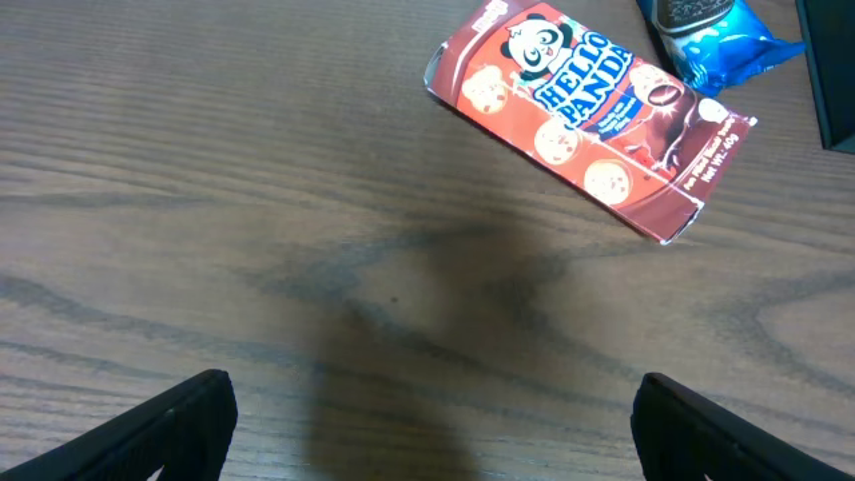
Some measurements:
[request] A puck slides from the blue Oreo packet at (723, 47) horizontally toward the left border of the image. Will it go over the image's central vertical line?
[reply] yes
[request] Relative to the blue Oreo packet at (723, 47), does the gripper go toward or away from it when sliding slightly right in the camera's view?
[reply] toward
